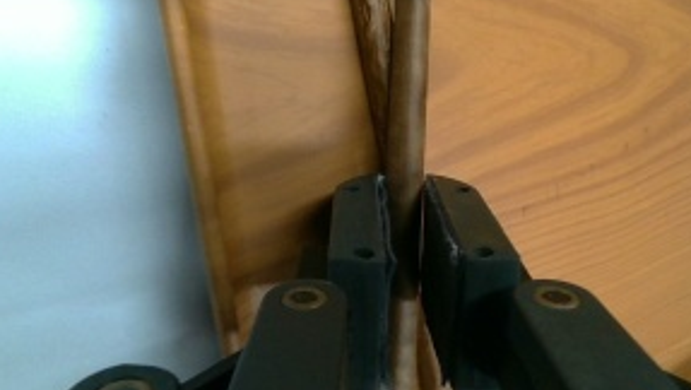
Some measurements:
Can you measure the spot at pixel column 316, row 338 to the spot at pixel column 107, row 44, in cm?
approx 5.9cm
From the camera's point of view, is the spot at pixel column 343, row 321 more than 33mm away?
Yes
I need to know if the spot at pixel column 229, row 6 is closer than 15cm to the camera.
Yes
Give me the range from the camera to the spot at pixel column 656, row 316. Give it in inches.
Somewhere near 7.3in.
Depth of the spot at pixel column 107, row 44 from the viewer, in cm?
Maybe 8.7cm.
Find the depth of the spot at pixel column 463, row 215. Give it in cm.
I'd estimate 8.7cm.
